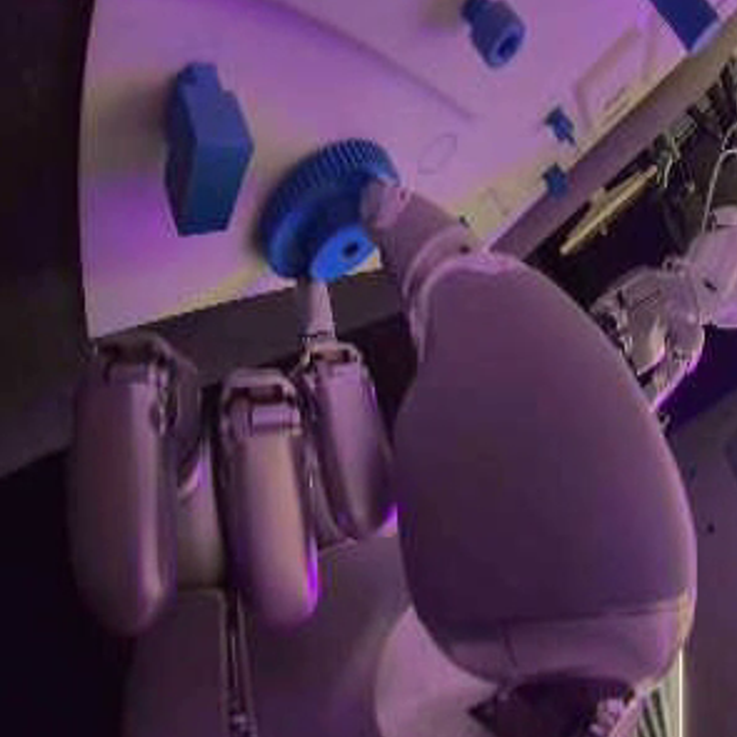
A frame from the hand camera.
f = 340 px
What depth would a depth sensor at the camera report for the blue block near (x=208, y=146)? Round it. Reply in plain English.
About 2 inches from the camera.

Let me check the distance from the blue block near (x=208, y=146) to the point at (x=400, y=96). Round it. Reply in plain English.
I get 3 inches.

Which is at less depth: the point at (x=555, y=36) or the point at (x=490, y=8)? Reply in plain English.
That's the point at (x=490, y=8).

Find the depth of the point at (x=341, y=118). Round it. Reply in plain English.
4 inches or so.

